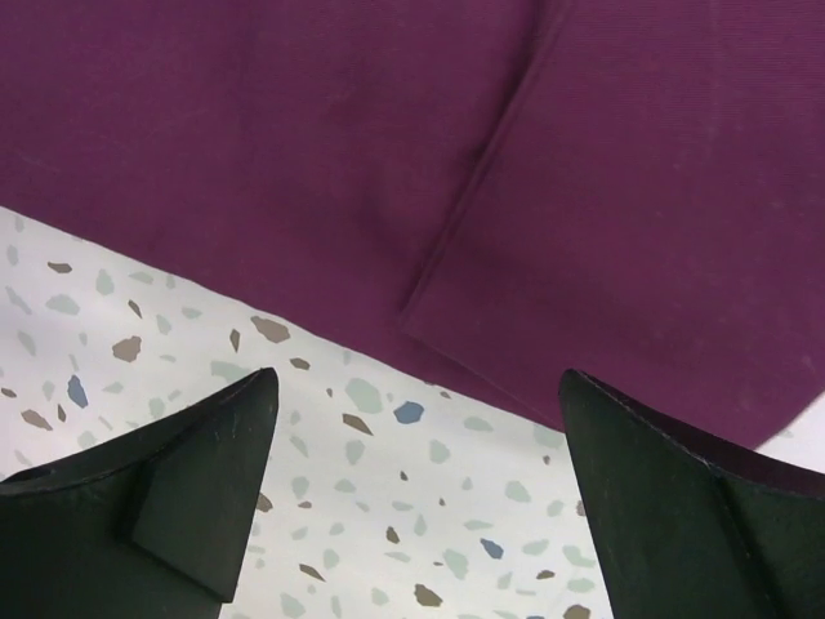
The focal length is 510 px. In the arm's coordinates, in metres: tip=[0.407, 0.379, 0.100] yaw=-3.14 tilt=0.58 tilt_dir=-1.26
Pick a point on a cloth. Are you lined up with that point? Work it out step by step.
Cloth: pixel (594, 170)
Going straight down, the gripper lands at: (453, 304)
Offset right in the image ≈ 0.050 m
Offset up in the image ≈ 0.057 m
Image right, in the arm's axes = (cos(yaw), sin(yaw)) = (cos(-3.14), sin(-3.14)) = (-1.000, -0.002)
Image up, in the arm's axes = (-sin(yaw), cos(yaw)) = (0.002, -1.000)
Move = offset right · image right + offset up · image up = 0.050 · (-1.000, -0.002) + 0.057 · (0.002, -1.000) = (-0.050, -0.057) m
Target = tip + move = (0.407, 0.379) + (-0.050, -0.057) = (0.357, 0.322) m
Distance to move = √((-0.050)² + (-0.057)²) = 0.076 m
Lined up (within 0.02 m)? 0.076 ≥ 0.02, so no
